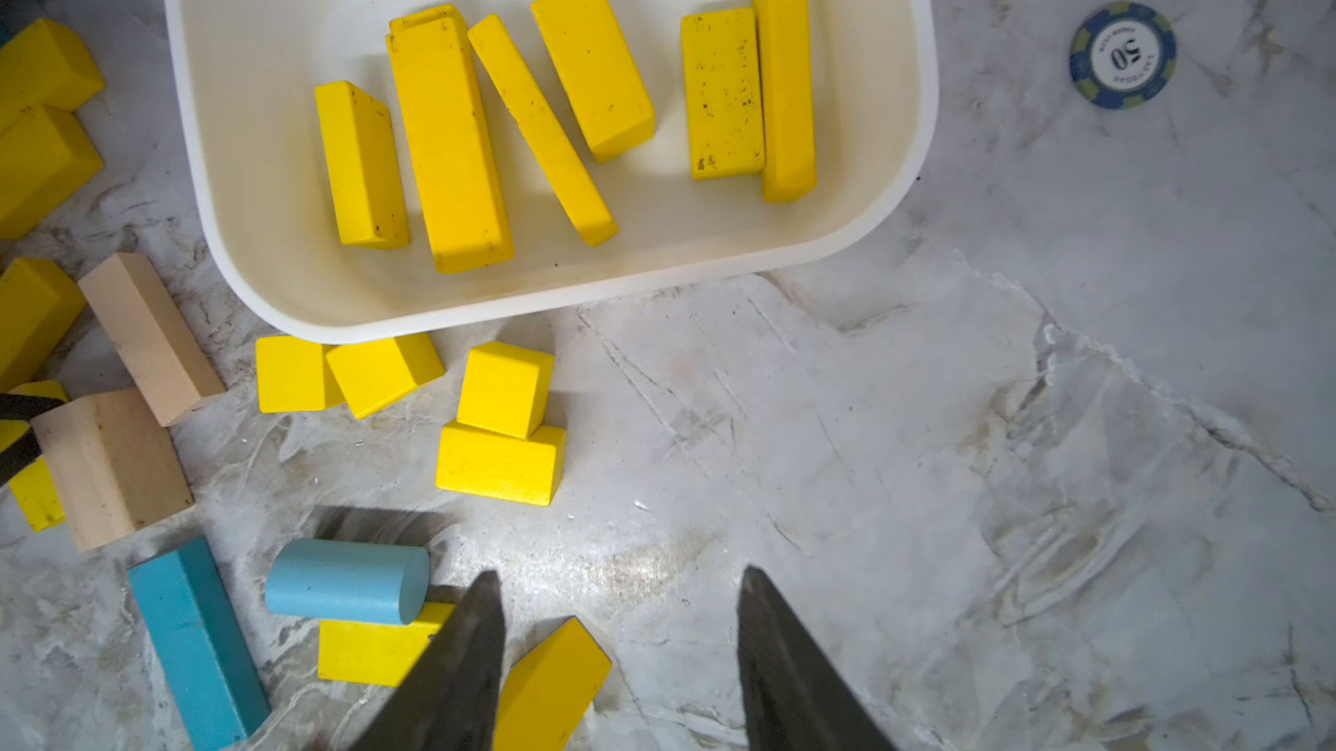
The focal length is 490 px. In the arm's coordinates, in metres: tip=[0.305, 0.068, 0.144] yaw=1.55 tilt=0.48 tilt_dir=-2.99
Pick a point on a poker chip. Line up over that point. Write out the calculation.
Poker chip: pixel (1122, 53)
Spot straight below the gripper: (649, 437)
Offset right in the picture ≈ 0.193 m
Offset up in the picture ≈ 0.155 m
Picture right, in the arm's axes = (cos(yaw), sin(yaw)) = (cos(1.55), sin(1.55)) = (0.021, 1.000)
Picture up, in the arm's axes = (-sin(yaw), cos(yaw)) = (-1.000, 0.021)
Move = offset right × picture right + offset up × picture up = 0.193 × (0.021, 1.000) + 0.155 × (-1.000, 0.021) = (-0.151, 0.196) m
New position = tip + move = (0.305, 0.068) + (-0.151, 0.196) = (0.154, 0.264) m
Distance to move = √((-0.151)² + 0.196²) = 0.247 m
Lined up to begin with (within 0.02 m)? 0.247 ≥ 0.02, so no
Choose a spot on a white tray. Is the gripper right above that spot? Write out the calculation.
White tray: pixel (187, 107)
Spot straight below the gripper: (649, 437)
Offset right in the picture ≈ -0.153 m
Offset up in the picture ≈ 0.115 m
Picture right, in the arm's axes = (cos(yaw), sin(yaw)) = (cos(1.55), sin(1.55)) = (0.021, 1.000)
Picture up, in the arm's axes = (-sin(yaw), cos(yaw)) = (-1.000, 0.021)
Move = offset right × picture right + offset up × picture up = -0.153 × (0.021, 1.000) + 0.115 × (-1.000, 0.021) = (-0.118, -0.151) m
New position = tip + move = (0.305, 0.068) + (-0.118, -0.151) = (0.187, -0.083) m
Distance to move = √((-0.118)² + (-0.151)²) = 0.192 m
Lined up (within 0.02 m)? 0.192 ≥ 0.02, so no
